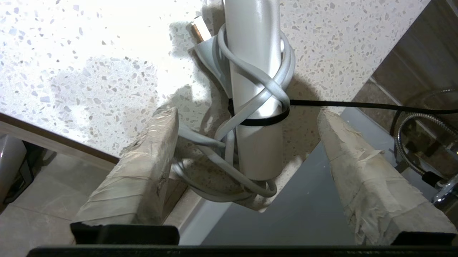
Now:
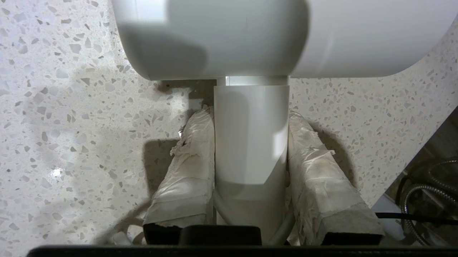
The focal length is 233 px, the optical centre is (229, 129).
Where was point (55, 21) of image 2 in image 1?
out of view
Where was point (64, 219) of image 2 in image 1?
[102, 104]
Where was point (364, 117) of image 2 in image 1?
[342, 13]
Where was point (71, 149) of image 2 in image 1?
[102, 43]
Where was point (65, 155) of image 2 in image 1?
[97, 48]
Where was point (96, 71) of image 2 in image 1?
out of view
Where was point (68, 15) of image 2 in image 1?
out of view
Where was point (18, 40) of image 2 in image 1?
out of view
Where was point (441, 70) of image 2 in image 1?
out of view
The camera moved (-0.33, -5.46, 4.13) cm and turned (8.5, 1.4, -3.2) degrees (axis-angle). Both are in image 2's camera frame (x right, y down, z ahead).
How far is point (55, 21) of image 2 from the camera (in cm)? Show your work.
Same point in image 1: out of view, so can't triangulate
Depth ~ 11.9 cm
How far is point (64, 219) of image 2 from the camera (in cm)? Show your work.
Same point in image 1: (102, 104)
Lens distortion: small
With the camera's turn undone = (102, 104) rotated by (-8.5, -1.4, 3.2) degrees = (96, 131)
Parallax in y = 131 - 219 = -88 px
Pixels from centre = 131 - 129 = 2 px
Depth = (focal length * move down - pixels from centre * move ahead) / parallax = (233 * (-5.46) - 2 * 4.13) / (-88) = (-1272.18 - 8.26) / (-88) = -1280.44 / (-88) = 14.6 cm
